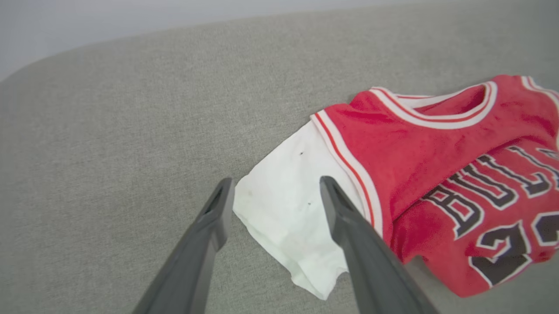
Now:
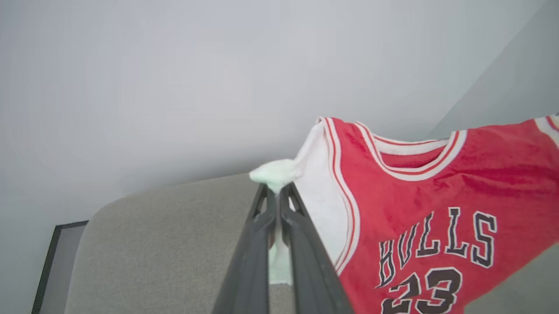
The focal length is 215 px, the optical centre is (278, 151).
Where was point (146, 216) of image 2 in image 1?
[55, 91]
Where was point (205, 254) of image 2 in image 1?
[154, 131]
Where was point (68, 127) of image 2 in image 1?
out of view
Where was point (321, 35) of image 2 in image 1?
out of view
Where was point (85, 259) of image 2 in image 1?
out of view
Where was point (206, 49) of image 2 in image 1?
out of view
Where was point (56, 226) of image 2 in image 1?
out of view
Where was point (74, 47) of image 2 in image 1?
out of view
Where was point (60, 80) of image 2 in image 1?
out of view
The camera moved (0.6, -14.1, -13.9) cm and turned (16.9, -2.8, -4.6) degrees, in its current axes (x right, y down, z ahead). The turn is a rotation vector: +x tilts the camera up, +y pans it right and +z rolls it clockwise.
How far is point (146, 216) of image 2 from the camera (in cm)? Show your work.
Match in image 1: (55, 91)
Lens distortion: too large to triangulate
Depth ≈ 40.1 cm
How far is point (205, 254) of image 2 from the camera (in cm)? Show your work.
Match in image 1: (154, 131)
Lens distortion: small
Without the rotation = (154, 131) rotated by (-16.9, 2.8, 4.6) degrees = (166, 185)
Parallax in y = 185 − 254 = -69 px
Pixels from centre = 185 − 151 = 34 px
Depth = (focal length × move down − pixels from centre × move ahead) ÷ parallax = (215 × (-14.1) − 34 × (-13.9)) ÷ (-69) = (-3031.5 − (-472.6)) ÷ (-69) = -2558.9 ÷ (-69) = 37.1 cm
